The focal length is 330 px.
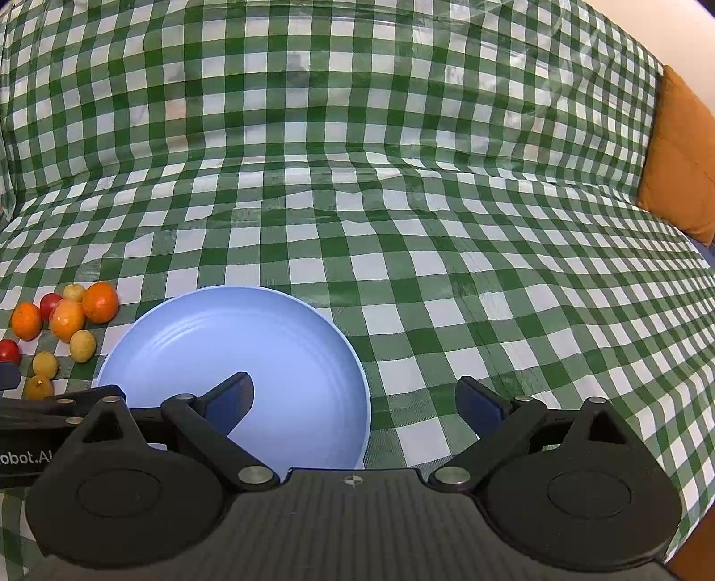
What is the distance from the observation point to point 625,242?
46.2cm

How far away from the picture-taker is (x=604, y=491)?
41 millimetres

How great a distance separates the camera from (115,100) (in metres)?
0.336

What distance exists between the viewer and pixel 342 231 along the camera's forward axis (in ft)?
1.156

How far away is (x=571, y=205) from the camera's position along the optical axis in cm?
49.3

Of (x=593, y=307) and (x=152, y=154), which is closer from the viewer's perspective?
(x=593, y=307)

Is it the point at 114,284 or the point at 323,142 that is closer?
the point at 114,284

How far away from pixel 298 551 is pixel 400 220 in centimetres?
37.1

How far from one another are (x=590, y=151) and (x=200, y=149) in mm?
750

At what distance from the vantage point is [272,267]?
0.309m

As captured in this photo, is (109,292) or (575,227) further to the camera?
(575,227)

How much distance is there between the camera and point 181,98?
0.373 meters

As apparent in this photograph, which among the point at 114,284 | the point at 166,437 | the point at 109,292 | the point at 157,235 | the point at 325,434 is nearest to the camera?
the point at 166,437

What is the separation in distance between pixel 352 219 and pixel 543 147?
434 mm

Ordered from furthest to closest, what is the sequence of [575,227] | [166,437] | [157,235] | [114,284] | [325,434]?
1. [575,227]
2. [157,235]
3. [114,284]
4. [325,434]
5. [166,437]

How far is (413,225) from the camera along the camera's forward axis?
14.79 inches

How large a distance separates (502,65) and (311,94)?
0.325m

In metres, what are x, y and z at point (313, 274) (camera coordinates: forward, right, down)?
(0.310, -0.037, -0.023)

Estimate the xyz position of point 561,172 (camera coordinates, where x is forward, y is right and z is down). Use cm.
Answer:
(55.2, 42.3, -25.6)

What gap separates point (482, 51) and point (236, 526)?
608 millimetres

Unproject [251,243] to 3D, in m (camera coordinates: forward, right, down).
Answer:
(0.329, -0.104, -0.056)

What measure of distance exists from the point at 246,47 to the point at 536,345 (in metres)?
0.516

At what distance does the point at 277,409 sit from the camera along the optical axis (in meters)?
0.221
